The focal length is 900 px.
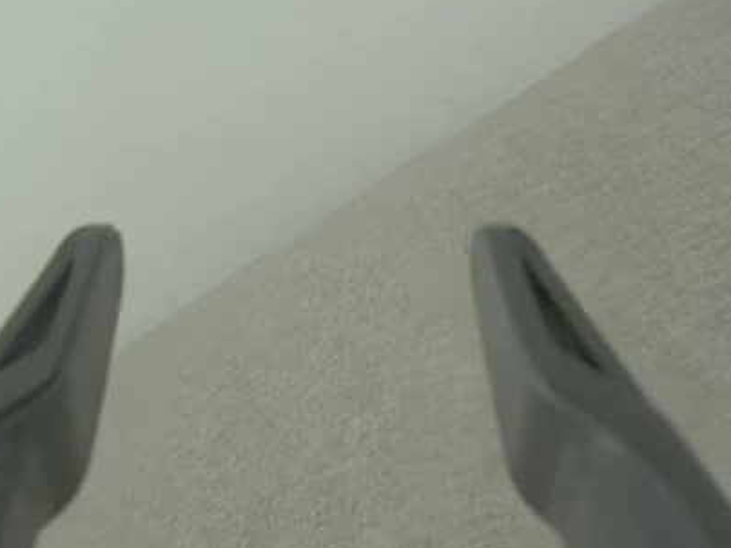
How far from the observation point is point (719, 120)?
322 millimetres

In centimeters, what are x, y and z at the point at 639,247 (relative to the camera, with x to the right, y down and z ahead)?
(9.0, -1.0, 30.2)

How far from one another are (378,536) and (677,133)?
17.9cm

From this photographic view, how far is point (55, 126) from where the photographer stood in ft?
2.158

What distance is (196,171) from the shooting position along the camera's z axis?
0.678 m

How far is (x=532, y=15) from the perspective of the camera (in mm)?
593

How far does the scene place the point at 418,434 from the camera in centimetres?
31.0

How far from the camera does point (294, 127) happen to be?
2.137 ft

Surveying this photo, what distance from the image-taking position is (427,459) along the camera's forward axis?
298 millimetres

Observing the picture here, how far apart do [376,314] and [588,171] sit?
0.104 metres

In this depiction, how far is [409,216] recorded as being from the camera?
16.79 inches

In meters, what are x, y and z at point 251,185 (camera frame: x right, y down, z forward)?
(-0.090, -0.070, 0.685)

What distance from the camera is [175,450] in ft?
1.347

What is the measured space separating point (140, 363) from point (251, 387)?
0.145m

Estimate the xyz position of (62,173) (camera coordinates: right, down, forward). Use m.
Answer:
(-0.242, -0.081, 0.683)
